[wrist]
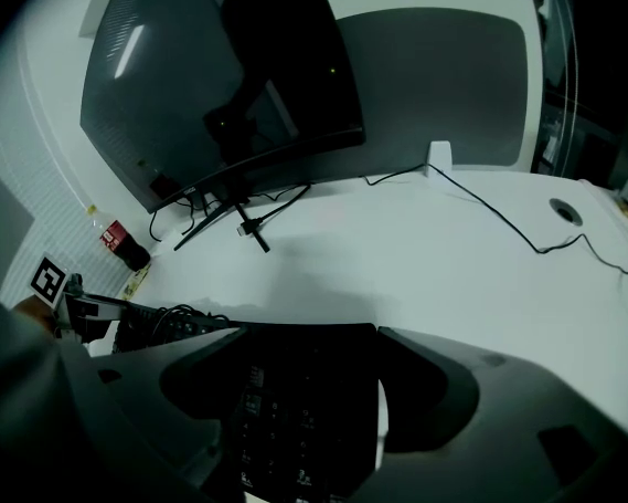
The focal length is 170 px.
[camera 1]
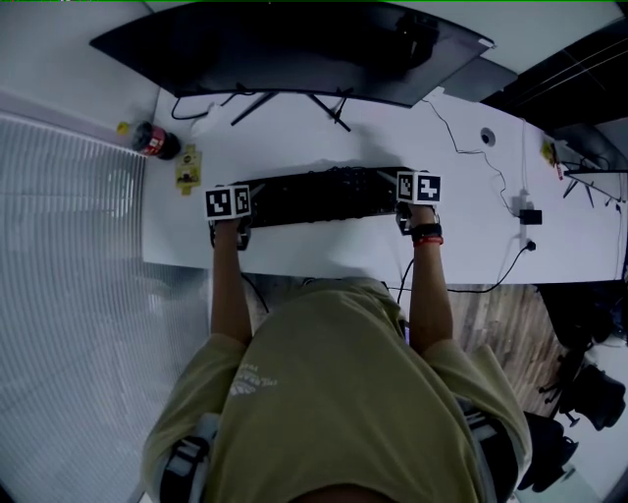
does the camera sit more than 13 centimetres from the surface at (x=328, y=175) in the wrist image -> Yes
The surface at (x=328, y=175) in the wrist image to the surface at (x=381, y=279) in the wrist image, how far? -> About 24.0 centimetres
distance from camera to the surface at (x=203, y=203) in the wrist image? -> About 36.5 centimetres
